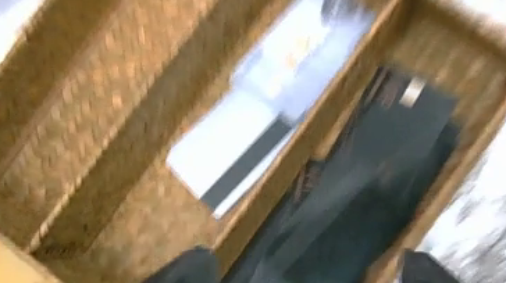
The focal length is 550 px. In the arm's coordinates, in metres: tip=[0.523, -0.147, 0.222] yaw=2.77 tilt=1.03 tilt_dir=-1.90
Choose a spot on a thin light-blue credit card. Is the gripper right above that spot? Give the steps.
Thin light-blue credit card: pixel (264, 92)
Going straight down, the gripper lands at: (343, 274)
Offset right in the image ≈ -0.049 m
Offset up in the image ≈ 0.114 m
Image right, in the arm's axes = (cos(yaw), sin(yaw)) = (cos(2.77), sin(2.77)) = (-0.932, 0.363)
Image up, in the arm's axes = (-sin(yaw), cos(yaw)) = (-0.363, -0.932)
Move = offset right * image right + offset up * image up = -0.049 * (-0.932, 0.363) + 0.114 * (-0.363, -0.932) = (0.004, -0.124) m
Target = tip + move = (0.523, -0.147) + (0.004, -0.124) = (0.527, -0.271) m
Length of the move = sqrt(0.004^2 + (-0.124)^2) = 0.124 m
Lined up (within 0.02 m)? 0.124 >= 0.02, so no
